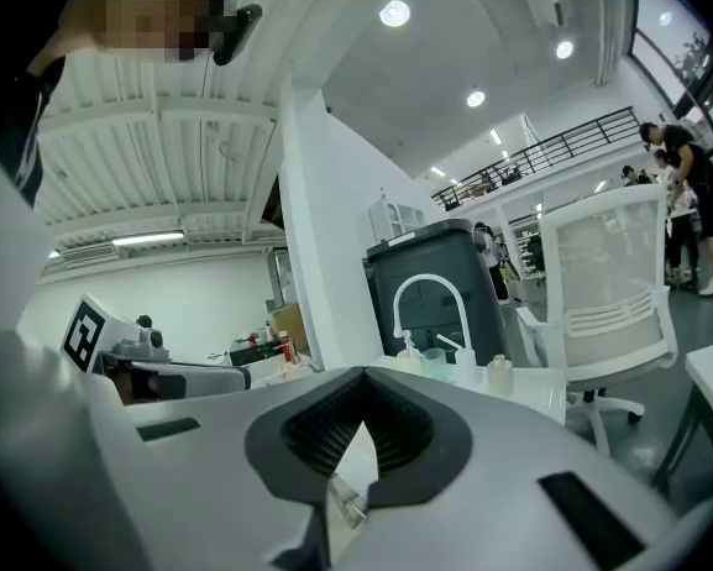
Need the camera-distance difference: the surface at 255,321 minus the surface at 361,193.
A: 8.1ft B: 4.6ft
=> B
How far does the camera sit from the surface at 319,177?
A: 2.9ft B: 5.3ft C: 1.5ft
=> A
If I drew a straight line from the surface at 418,110 to the surface at 319,177, how long would it be?
A: 7.6ft B: 14.0ft
=> B
